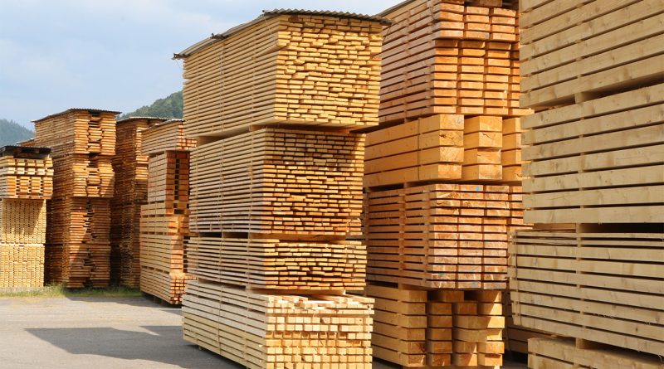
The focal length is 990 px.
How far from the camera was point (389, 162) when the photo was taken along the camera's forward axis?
12.7m

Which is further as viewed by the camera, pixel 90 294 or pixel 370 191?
pixel 90 294

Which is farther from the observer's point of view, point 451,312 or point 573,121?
point 451,312

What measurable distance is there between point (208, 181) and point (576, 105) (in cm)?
677

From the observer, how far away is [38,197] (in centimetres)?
2338

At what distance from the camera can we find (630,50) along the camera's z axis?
7.31 metres

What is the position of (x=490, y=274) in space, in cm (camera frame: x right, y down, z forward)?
(187, 106, 1162)

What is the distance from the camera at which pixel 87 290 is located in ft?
81.1

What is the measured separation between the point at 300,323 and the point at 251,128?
2.50 m

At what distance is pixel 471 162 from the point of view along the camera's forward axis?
38.1 ft

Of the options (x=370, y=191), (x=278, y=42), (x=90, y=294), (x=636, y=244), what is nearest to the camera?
(x=636, y=244)

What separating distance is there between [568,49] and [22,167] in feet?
58.3

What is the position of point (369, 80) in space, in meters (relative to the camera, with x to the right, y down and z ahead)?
(0.44, -1.21, 11.53)

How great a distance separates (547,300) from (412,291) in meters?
3.81

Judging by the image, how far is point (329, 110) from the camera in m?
11.3

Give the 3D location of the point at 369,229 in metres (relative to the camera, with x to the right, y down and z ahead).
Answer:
(0.50, 0.60, 13.15)

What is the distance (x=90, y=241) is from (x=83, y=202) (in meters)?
0.99

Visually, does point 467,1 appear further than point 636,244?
Yes

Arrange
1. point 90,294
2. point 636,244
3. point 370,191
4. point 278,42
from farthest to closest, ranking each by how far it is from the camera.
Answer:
point 90,294
point 370,191
point 278,42
point 636,244

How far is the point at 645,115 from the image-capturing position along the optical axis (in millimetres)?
7102

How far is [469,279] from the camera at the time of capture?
11539 millimetres

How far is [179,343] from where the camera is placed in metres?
15.0

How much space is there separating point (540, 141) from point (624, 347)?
1.92 metres
